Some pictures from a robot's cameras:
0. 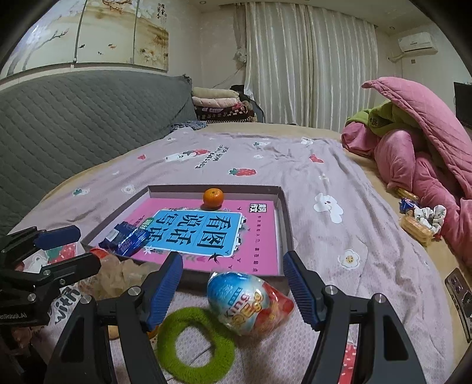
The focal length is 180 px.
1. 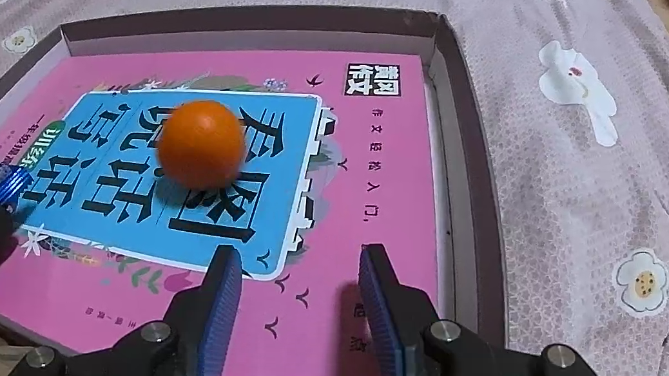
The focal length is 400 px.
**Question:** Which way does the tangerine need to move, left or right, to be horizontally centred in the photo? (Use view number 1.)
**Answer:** Right.

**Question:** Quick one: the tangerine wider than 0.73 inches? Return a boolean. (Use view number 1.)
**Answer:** True

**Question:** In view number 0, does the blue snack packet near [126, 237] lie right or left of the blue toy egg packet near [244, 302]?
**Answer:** Left.

